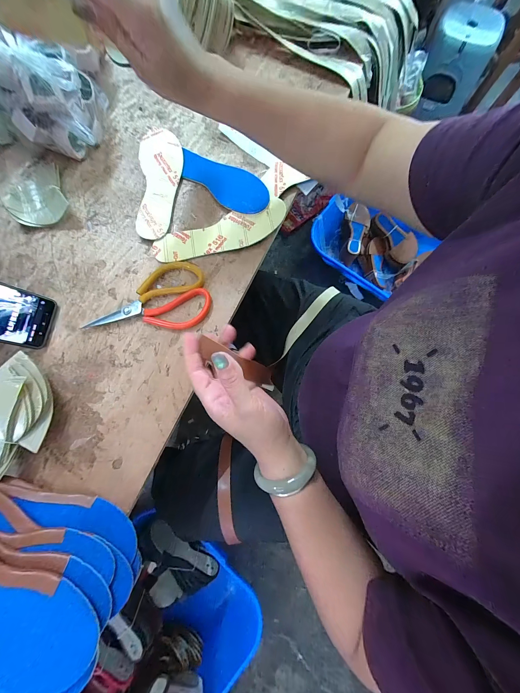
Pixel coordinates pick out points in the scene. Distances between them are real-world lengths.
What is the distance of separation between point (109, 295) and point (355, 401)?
0.382 m

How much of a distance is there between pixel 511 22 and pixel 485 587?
209.7 cm

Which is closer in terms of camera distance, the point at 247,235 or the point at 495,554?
the point at 495,554

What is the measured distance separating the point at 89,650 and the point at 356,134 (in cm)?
59.8

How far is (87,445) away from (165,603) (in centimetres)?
76.4

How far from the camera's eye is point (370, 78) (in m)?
0.498

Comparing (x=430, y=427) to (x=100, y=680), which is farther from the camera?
(x=100, y=680)

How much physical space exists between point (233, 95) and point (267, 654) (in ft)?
4.767

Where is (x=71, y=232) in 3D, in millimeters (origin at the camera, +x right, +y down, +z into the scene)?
(-316, -193, 404)

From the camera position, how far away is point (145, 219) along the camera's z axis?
15.68 inches

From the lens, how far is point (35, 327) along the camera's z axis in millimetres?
349

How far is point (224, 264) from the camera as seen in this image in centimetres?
39.4

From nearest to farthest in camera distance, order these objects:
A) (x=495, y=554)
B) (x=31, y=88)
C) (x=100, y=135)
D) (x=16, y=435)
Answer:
1. (x=495, y=554)
2. (x=16, y=435)
3. (x=31, y=88)
4. (x=100, y=135)

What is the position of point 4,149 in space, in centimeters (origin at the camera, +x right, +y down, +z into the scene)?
(-48.0, -37.2, 44.7)

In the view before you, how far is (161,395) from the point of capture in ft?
1.141

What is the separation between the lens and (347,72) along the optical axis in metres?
0.473

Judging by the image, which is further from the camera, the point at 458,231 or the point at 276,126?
the point at 276,126

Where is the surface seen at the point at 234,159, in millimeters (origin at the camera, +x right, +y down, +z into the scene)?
(-46, -336, 439)

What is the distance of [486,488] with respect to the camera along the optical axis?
14.1cm

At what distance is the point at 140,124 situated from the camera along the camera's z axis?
0.459m

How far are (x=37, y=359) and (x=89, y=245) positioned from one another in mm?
197

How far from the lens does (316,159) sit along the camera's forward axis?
12.77 inches

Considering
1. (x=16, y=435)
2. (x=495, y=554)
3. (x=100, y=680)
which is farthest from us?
(x=100, y=680)
